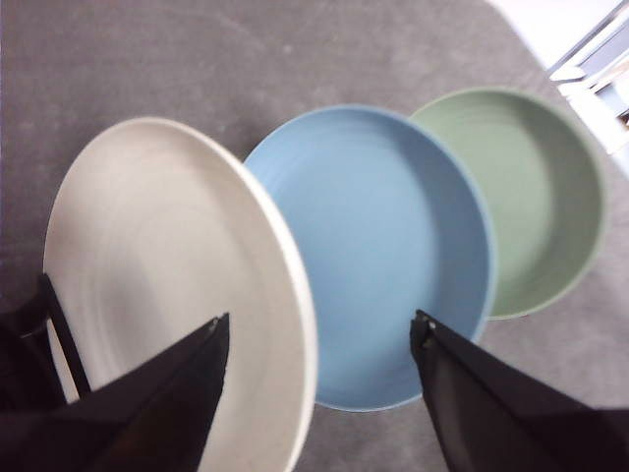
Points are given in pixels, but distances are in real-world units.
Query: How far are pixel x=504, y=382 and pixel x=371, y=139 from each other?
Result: Best guess: 9.0 inches.
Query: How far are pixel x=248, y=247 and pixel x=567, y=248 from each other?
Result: Best guess: 10.8 inches.
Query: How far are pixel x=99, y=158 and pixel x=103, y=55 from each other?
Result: Best guess: 9.5 inches.
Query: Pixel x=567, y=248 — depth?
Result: Somewhere near 14.0 inches.
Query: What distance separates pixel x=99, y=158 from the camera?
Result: Looks like 9.4 inches.
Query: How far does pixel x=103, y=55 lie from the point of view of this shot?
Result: Depth: 16.7 inches.
